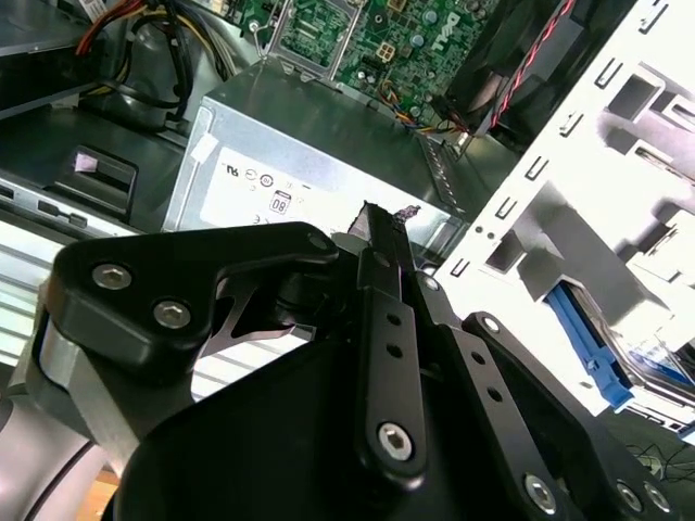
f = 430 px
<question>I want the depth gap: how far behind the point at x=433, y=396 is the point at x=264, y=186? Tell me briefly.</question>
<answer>Estimated 5.0 in.</answer>
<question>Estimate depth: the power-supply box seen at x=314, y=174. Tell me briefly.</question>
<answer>About 8.2 in.</answer>
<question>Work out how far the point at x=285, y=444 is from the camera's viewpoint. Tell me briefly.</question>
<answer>Roughly 2.5 in from the viewpoint.</answer>
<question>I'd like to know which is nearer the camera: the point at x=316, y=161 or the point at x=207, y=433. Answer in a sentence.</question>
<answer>That's the point at x=207, y=433.</answer>
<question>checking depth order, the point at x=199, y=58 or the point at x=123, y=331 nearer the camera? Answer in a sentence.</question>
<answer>The point at x=123, y=331 is nearer.</answer>
